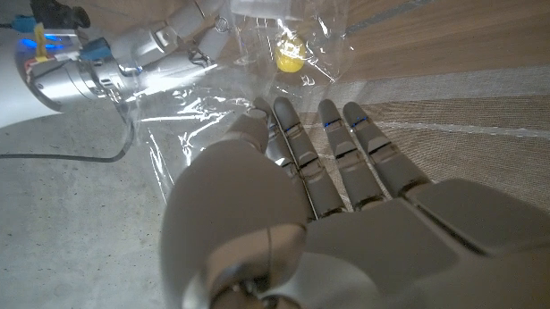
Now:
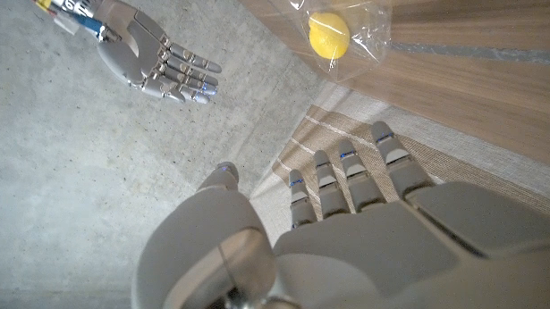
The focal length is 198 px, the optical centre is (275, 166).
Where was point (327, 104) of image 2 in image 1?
[313, 106]
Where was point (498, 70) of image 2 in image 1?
[427, 12]
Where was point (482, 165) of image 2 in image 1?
[470, 94]
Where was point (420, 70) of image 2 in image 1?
[369, 42]
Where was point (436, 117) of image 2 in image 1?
[409, 72]
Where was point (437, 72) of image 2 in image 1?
[384, 37]
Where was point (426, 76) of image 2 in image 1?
[377, 44]
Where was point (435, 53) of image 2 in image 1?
[371, 24]
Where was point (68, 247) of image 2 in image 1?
out of view
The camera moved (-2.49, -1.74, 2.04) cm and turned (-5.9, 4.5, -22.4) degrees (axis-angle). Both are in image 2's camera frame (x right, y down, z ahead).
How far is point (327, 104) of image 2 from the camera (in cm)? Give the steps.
Same point in image 1: (313, 106)
Lens distortion: small
Corrected for the turn = (313, 106) rotated by (5.9, -4.5, 22.4) degrees = (323, 101)
Parallax in x = 323 - 327 = -4 px, too small to triangulate
Depth ≈ 76.7 cm
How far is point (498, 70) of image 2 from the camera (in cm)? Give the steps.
Same point in image 1: (427, 12)
Lens distortion: small, but non-square pixels can throw off triangulation
Depth ≈ 21.3 cm
